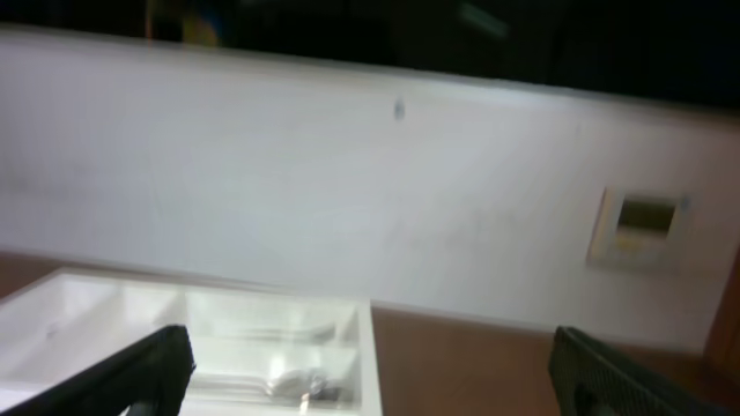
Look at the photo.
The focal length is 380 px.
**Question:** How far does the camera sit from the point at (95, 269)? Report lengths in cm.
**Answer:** 67.7

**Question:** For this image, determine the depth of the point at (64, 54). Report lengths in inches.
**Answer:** 24.2

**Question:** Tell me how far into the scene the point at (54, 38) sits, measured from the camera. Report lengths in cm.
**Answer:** 60.8

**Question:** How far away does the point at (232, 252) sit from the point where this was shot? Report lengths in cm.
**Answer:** 66.1

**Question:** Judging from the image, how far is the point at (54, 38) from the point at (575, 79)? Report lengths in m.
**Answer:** 0.841

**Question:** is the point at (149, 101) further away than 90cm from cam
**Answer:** no

